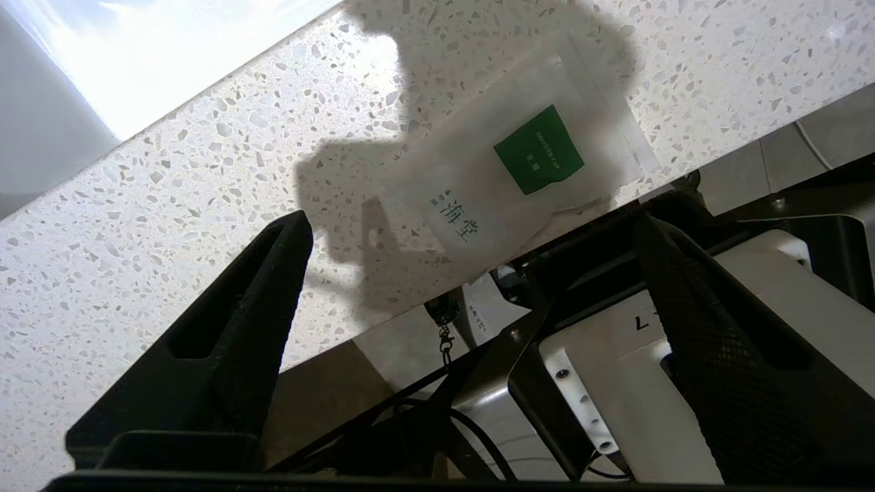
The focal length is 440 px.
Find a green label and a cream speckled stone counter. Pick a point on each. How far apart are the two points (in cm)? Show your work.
Green label: pixel (519, 180), depth ≈ 19.4 cm
Cream speckled stone counter: pixel (170, 204), depth ≈ 19.9 cm
Difference across the image ≈ 15.7 cm
Depth difference = 19.9 − 19.4 = 0.5 cm
Straight-line distance = √(difference across the image² + depth difference²) = √(15.7² + 0.5²) = 15.7 cm
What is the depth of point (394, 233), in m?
0.210
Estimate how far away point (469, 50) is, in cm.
17.5
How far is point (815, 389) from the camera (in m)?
0.067
